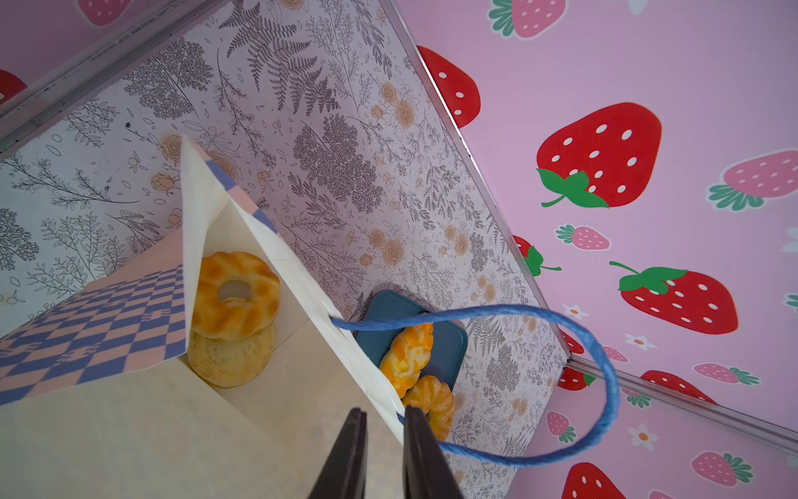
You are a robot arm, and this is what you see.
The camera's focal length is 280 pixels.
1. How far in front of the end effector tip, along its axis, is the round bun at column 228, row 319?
approx. 17.5 centimetres
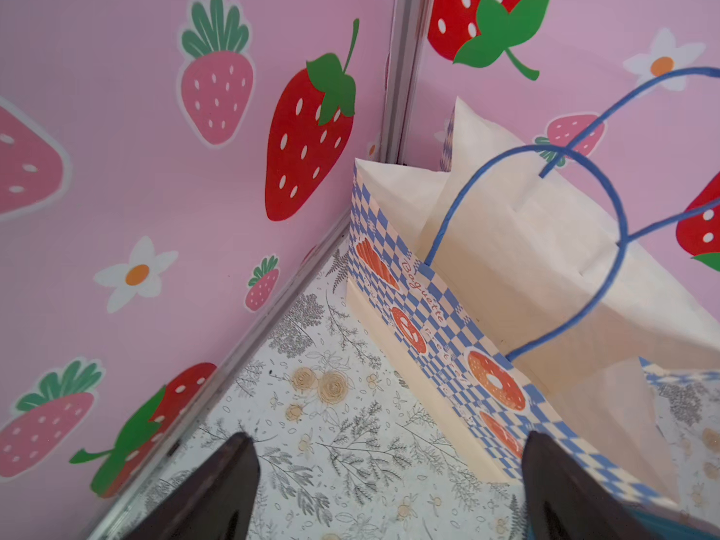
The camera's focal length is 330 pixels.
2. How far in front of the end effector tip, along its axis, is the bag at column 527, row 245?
approx. 21.4 centimetres
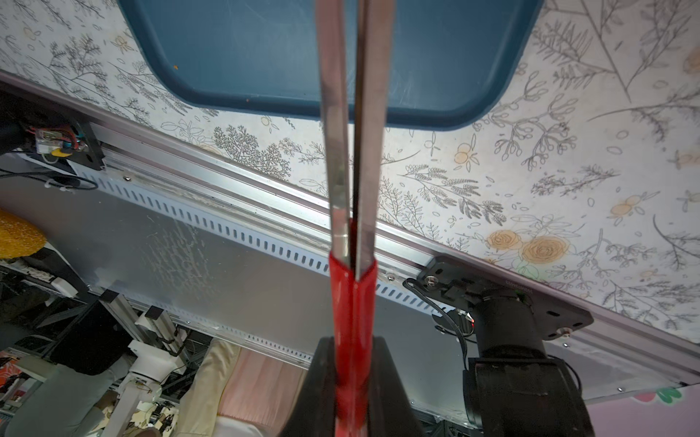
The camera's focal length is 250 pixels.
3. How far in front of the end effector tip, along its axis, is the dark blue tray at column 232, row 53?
approx. 15.7 centimetres
